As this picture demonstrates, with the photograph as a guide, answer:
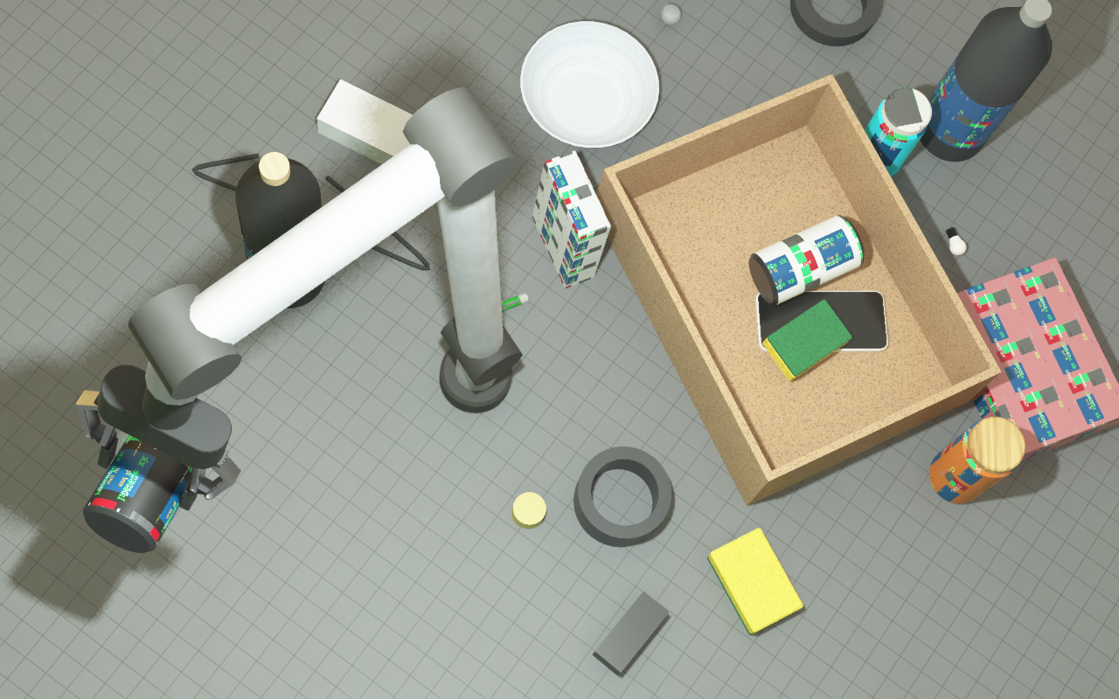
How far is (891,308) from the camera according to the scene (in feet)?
7.13

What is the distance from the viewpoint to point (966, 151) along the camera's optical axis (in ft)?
7.27

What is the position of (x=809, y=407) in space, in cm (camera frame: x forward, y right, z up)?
(212.6, 29.2, -6.8)

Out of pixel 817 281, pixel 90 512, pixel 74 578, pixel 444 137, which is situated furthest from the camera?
pixel 817 281

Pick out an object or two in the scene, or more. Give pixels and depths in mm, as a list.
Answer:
- block (364,122): 2141 mm
- cylinder (528,510): 2036 mm

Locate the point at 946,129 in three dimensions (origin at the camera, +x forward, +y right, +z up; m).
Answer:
(2.182, 0.463, 0.263)

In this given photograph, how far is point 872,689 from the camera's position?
6.677 ft

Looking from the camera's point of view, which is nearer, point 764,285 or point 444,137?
point 444,137

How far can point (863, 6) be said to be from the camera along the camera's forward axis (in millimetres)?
2294

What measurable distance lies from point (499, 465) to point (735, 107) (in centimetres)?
54.0

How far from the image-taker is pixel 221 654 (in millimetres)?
1978

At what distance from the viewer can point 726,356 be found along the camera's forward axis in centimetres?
213.6

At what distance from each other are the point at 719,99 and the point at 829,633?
664mm

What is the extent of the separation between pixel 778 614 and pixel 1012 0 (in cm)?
86.5

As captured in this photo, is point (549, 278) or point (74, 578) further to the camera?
point (549, 278)

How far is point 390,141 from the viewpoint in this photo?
2.14m

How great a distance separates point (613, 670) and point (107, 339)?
2.240 ft

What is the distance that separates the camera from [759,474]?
78.38 inches
